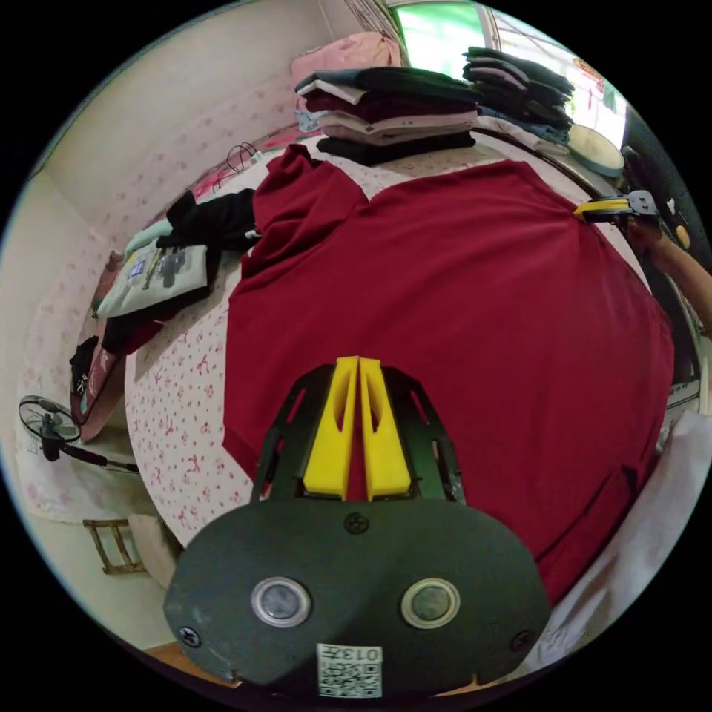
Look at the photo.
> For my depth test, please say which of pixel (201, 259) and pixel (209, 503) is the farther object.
Pixel (201, 259)
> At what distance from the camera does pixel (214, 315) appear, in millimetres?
289 millimetres
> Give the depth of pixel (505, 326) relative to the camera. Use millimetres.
192 millimetres
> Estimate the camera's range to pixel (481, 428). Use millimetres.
170 millimetres
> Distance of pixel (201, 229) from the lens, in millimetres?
256 millimetres
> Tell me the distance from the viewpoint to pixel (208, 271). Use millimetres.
287 millimetres
